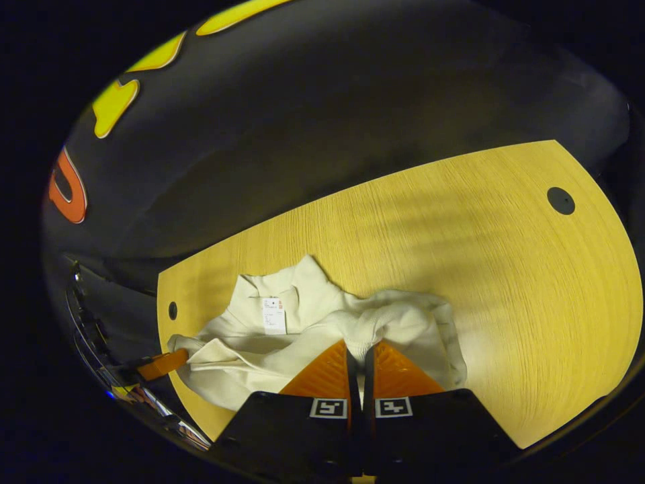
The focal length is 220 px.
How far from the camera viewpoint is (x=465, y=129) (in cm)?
23.3

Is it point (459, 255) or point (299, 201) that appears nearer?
point (459, 255)

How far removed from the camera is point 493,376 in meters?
0.146

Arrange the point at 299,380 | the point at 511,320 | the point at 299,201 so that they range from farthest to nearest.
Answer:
the point at 299,201, the point at 511,320, the point at 299,380

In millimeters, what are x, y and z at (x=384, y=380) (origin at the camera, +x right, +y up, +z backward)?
(28, -80, -84)

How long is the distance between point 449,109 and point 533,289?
0.986 ft

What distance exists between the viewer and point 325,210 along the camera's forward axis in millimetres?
356

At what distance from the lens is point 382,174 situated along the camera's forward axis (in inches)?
13.05

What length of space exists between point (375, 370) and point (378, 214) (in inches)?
10.09

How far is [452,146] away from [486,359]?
0.362m

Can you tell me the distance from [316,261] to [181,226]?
0.293 m

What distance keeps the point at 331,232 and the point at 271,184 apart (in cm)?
12.9

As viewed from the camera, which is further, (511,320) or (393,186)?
(393,186)

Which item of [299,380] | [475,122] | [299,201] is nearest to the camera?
[299,380]

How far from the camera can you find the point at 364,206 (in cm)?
32.7

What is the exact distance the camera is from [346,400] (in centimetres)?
6.5

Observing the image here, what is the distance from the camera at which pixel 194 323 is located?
1.283 feet

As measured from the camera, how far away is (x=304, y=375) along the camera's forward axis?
95 mm

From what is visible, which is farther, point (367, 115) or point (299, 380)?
point (367, 115)

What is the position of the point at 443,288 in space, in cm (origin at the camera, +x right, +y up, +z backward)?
(14.6, -6.5, -22.7)

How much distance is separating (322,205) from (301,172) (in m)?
0.080

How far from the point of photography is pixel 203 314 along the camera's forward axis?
1.265ft

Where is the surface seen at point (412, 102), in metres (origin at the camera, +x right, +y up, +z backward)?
(0.102, 0.203, -0.198)
